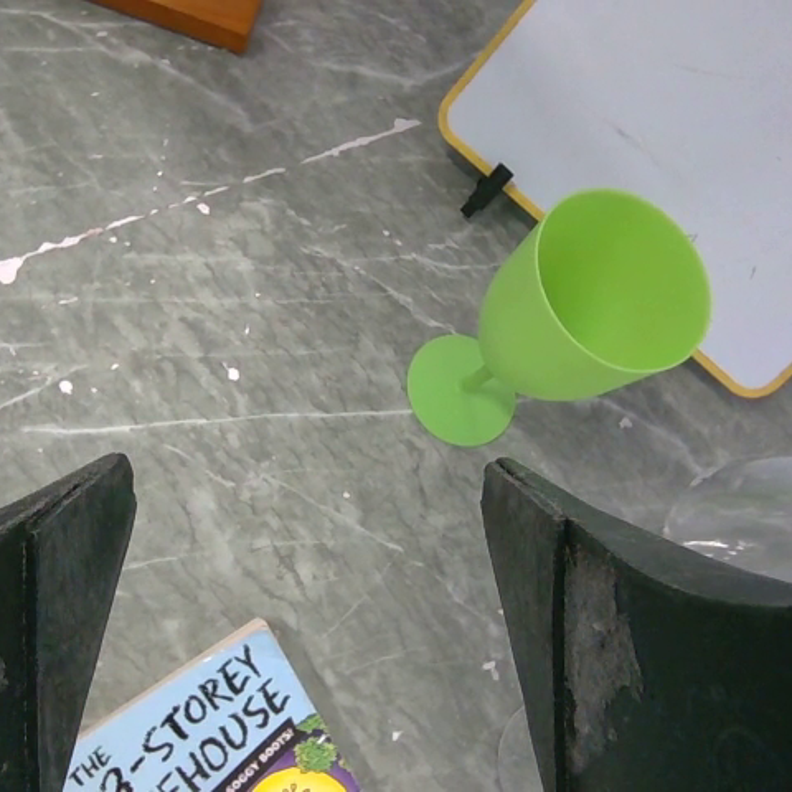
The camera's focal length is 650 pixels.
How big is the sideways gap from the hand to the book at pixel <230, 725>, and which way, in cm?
4.7 centimeters left
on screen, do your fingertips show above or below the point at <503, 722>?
above
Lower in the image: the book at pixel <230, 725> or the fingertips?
the book at pixel <230, 725>
